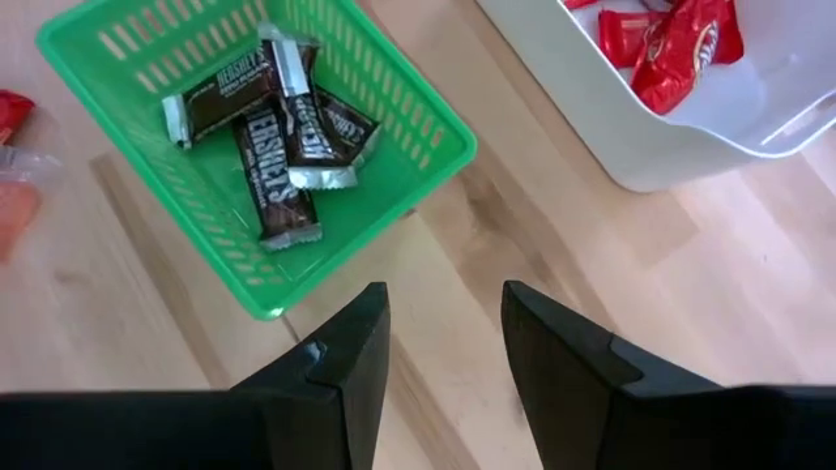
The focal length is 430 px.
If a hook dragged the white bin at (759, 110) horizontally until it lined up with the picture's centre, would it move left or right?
left
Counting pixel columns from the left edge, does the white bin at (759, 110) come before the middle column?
no
